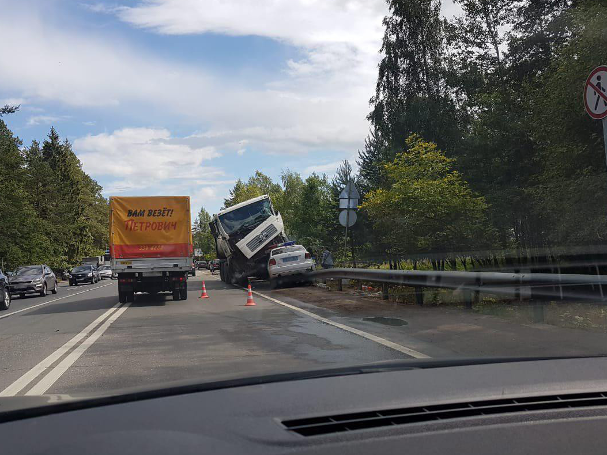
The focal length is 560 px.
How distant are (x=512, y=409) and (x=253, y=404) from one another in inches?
40.2

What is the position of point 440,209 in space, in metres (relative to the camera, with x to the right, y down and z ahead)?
(4.48, -0.59, 18.77)

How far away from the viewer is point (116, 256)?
17760 millimetres

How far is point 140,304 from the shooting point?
57.6ft

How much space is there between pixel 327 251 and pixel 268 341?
20137 mm

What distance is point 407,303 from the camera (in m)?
13.2

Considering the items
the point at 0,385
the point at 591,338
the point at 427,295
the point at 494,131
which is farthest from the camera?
the point at 494,131

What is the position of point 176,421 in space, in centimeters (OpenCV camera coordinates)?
(-47, 72, 206)

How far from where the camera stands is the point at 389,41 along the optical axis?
125 ft

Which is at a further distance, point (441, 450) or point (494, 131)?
point (494, 131)

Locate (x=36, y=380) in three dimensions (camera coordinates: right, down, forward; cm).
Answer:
(-307, 176, 635)

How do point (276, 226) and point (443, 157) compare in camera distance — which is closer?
point (443, 157)

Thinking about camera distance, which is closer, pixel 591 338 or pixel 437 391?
pixel 437 391

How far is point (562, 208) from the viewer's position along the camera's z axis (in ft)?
62.9

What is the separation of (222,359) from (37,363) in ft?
8.59

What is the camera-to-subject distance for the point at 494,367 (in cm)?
295

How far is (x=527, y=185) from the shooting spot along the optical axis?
30.1m

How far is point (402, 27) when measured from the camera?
124ft

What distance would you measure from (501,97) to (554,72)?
12236mm

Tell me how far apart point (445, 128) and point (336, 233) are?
2808 cm

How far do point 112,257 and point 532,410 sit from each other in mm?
16986

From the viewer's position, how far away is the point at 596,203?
1796 centimetres

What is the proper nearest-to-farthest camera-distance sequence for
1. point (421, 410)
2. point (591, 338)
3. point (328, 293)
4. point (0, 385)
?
1. point (421, 410)
2. point (0, 385)
3. point (591, 338)
4. point (328, 293)
